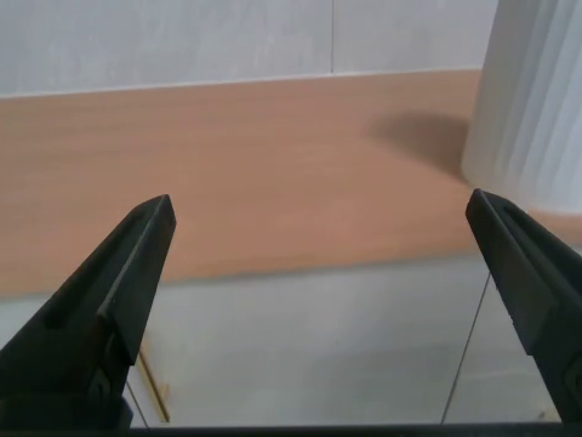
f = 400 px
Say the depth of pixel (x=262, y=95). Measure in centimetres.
71.6 centimetres

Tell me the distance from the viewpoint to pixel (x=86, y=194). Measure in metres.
0.440 metres

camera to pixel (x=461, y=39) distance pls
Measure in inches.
31.9 inches

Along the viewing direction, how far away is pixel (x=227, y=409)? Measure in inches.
19.3 inches

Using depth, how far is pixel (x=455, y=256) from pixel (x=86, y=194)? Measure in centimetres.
38.8 centimetres

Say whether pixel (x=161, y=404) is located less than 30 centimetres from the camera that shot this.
no

